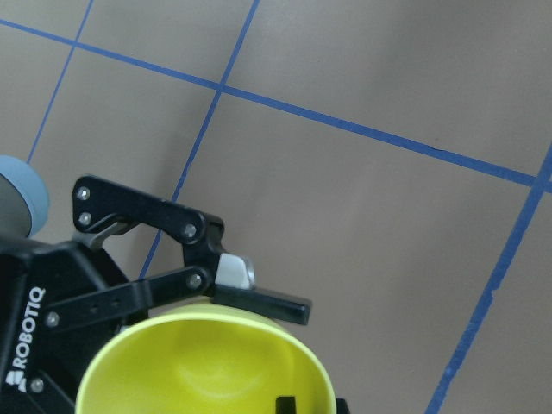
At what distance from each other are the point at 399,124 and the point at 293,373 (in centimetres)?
31.2

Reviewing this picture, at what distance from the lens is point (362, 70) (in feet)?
1.49

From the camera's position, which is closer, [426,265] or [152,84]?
[426,265]

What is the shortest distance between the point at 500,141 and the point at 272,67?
11.36 inches

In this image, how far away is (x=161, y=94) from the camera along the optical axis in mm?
622

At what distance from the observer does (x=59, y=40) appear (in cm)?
80.6

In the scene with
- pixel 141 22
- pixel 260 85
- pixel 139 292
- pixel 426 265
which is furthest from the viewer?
pixel 141 22

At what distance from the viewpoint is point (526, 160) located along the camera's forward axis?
0.36 metres

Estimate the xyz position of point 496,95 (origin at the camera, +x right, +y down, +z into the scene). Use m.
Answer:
(0.210, -0.105, 0.379)

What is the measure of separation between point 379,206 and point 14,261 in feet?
1.08

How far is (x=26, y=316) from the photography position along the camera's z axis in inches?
7.30

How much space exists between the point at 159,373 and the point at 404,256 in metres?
0.28

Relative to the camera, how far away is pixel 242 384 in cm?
19.6

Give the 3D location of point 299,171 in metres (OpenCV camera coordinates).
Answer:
(0.028, -0.041, 0.474)

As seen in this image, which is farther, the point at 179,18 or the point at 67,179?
the point at 67,179

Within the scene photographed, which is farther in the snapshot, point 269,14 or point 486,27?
point 269,14

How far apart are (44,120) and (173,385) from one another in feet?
2.51

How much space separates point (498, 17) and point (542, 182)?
17.0 cm

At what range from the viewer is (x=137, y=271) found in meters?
0.58

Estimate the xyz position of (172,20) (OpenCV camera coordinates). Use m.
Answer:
(-0.167, -0.298, 0.639)

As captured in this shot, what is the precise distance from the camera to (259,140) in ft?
1.68

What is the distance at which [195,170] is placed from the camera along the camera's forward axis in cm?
55.9

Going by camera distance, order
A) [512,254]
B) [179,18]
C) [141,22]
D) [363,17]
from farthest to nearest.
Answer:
[141,22] → [179,18] → [363,17] → [512,254]
